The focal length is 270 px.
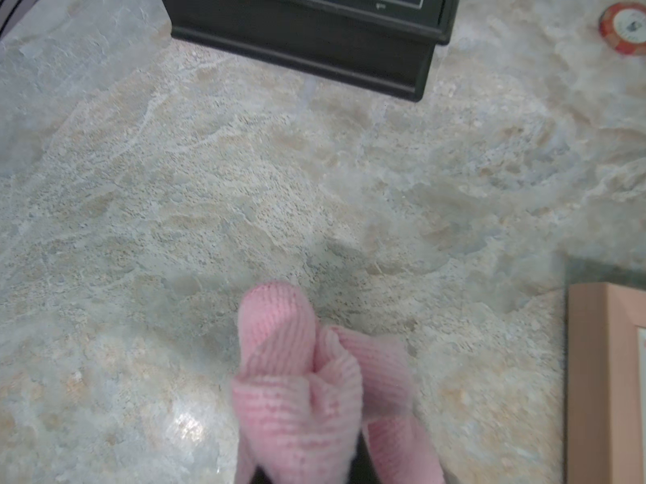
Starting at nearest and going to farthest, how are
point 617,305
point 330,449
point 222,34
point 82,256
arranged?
point 330,449 → point 617,305 → point 82,256 → point 222,34

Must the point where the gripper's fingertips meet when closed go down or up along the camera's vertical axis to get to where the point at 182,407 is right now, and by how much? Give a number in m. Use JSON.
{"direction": "down", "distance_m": 0.033}

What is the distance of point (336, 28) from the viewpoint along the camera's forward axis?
0.154m

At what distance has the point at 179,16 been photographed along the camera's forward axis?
17.7 centimetres

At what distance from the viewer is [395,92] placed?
181mm

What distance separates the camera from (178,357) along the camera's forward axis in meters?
0.148

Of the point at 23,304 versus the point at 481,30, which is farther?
the point at 481,30

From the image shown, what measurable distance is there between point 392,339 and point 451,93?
15.4cm

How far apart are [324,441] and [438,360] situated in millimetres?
110

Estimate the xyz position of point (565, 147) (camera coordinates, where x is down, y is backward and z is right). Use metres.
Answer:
(-0.055, -0.178, 0.152)

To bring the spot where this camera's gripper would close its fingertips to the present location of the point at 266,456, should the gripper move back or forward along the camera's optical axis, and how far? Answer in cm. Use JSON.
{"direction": "back", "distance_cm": 3.7}

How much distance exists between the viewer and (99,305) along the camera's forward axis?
0.153m

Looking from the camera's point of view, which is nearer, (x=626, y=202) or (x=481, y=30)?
(x=626, y=202)

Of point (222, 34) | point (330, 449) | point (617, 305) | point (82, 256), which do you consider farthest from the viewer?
point (222, 34)

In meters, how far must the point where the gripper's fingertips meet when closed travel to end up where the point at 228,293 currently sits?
0.082

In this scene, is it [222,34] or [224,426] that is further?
[222,34]

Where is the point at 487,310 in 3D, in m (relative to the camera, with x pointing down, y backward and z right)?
(0.036, -0.155, 0.091)

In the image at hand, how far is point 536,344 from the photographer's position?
0.152 metres

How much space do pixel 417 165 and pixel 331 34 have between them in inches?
3.49

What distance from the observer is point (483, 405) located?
0.144 metres

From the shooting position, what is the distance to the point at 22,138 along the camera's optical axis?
17.3 cm

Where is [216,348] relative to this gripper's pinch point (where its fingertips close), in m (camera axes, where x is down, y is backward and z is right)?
(0.005, -0.054, -0.056)

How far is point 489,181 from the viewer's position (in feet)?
0.563

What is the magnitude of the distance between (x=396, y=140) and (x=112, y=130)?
187 millimetres

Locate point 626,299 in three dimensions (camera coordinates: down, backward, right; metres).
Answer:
(0.025, -0.132, 0.141)

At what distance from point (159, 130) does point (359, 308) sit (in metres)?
0.167

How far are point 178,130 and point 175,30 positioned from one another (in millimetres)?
69
